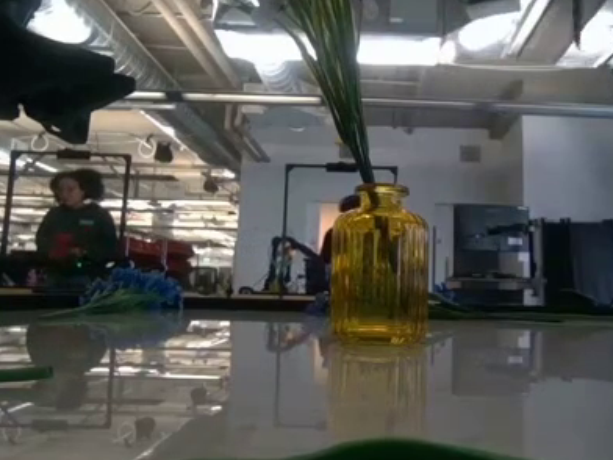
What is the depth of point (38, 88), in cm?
35.0
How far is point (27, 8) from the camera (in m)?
0.400
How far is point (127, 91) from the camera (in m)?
0.388
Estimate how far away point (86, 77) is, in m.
0.356
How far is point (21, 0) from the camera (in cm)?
39.2
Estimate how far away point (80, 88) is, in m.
0.391
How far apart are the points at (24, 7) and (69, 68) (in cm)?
10.2
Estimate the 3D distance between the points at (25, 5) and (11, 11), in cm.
1.4
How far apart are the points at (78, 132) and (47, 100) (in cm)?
6.7
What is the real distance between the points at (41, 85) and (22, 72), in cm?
1.2
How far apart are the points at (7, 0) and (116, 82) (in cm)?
9.8
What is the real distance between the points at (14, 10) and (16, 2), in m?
0.006
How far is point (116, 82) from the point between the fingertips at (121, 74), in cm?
1.8
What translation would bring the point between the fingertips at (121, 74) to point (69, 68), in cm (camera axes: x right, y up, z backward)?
-2.3, -0.4, 2.5
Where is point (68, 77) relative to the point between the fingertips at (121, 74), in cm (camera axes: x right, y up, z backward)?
-2.3, -1.0, 2.6
